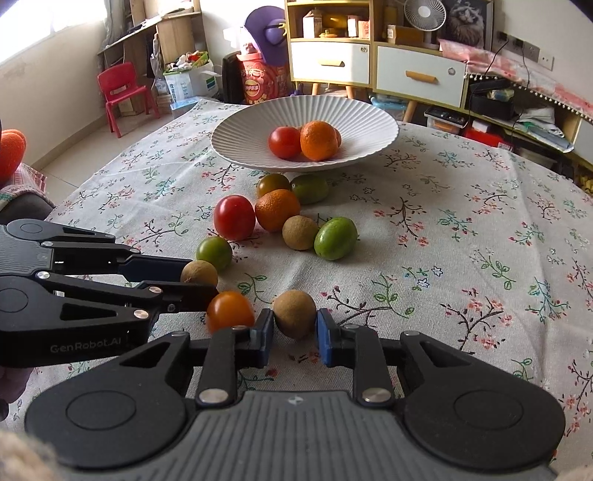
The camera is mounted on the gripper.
Width-wise, the red tomato at (233, 212) comes in at 0.03 m.
Seen from the camera, of the white ribbed bowl at (367, 129) and the flowered cloth at (474, 249) the further one is the white ribbed bowl.
The white ribbed bowl at (367, 129) lies at a distance from the red tomato at (233, 212) of about 0.20 m.
